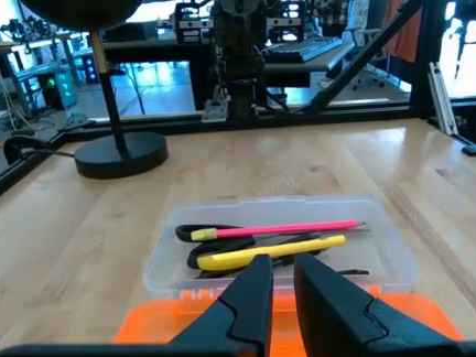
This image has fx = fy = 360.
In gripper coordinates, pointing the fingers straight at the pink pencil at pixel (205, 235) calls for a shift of 5 cm to the left and 9 cm down.
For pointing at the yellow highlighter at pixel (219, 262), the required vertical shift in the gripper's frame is down.
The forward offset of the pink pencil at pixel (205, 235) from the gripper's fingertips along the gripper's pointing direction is 22 cm.
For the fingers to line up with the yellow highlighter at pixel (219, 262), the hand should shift 3 cm to the left.
